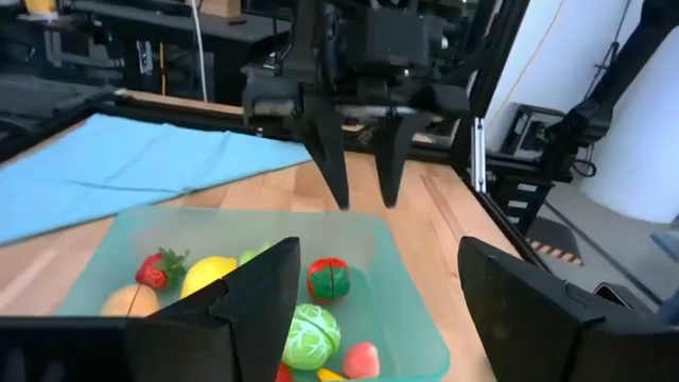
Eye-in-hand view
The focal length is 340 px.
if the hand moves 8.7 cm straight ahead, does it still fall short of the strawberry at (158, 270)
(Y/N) Y
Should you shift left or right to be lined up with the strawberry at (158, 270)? left
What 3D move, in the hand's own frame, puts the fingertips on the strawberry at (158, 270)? 17.5 cm left, then 11.2 cm down, then 16.7 cm forward
